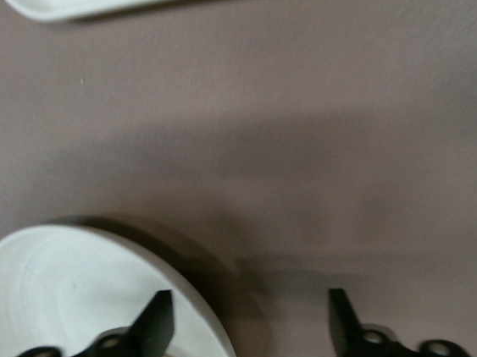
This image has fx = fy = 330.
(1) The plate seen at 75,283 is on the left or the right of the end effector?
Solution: Hmm, left.
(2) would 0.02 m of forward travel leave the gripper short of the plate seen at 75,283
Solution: yes
